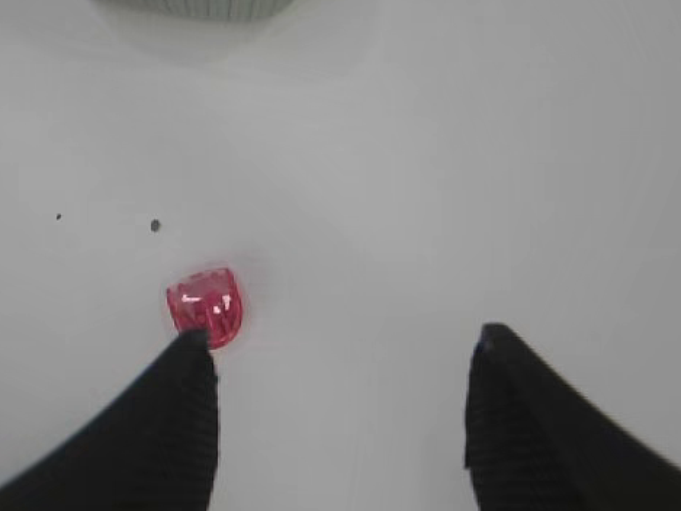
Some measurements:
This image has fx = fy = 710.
Q: depth from camera for point (x=337, y=185)
[centimetres] Tell me briefly.
A: Point (x=337, y=185) has a depth from the camera of 40.9 cm.
Q: How far off is point (x=52, y=170) from whoever took this picture? [centimetres] Tell me briefly.
A: Point (x=52, y=170) lies at roughly 38.6 cm from the camera.
Q: How far are point (x=539, y=186) and the sharpener seen at (x=206, y=307) from each other? [centimetres] Tell me briefly.
A: The sharpener seen at (x=206, y=307) lies at a distance from point (x=539, y=186) of about 20.7 cm.
